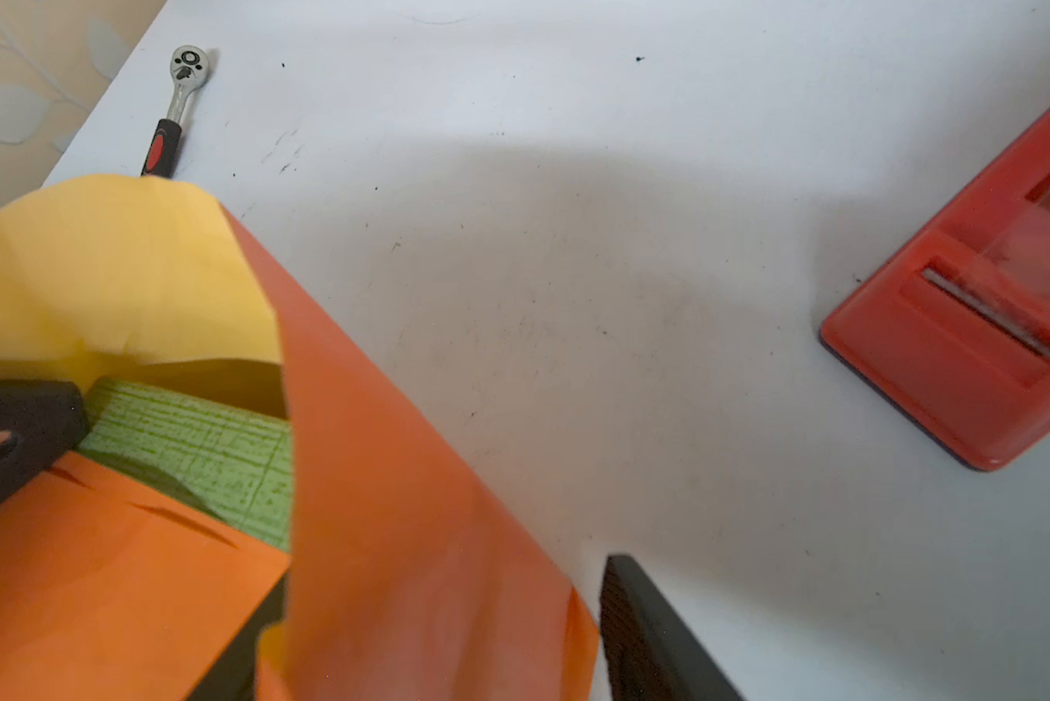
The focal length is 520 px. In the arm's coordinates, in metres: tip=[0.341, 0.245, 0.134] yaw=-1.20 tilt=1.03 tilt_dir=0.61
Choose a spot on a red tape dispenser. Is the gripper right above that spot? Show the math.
Red tape dispenser: pixel (1033, 292)
Spot straight below the gripper: (579, 596)
Gap right in the picture ≈ 0.131 m
Gap up in the picture ≈ 0.059 m
Picture right, in the arm's axes = (cos(yaw), sin(yaw)) = (cos(-1.20), sin(-1.20)) = (0.362, -0.932)
Picture up, in the arm's axes = (-sin(yaw), cos(yaw)) = (0.932, 0.362)
Move = gap right * picture right + gap up * picture up = 0.131 * (0.362, -0.932) + 0.059 * (0.932, 0.362) = (0.102, -0.101) m
Goal = tip + move = (0.341, 0.245) + (0.102, -0.101) = (0.443, 0.144) m
Length of the move = sqrt(0.102^2 + (-0.101)^2) = 0.144 m
Lined up (within 0.02 m)? 0.144 >= 0.02, so no
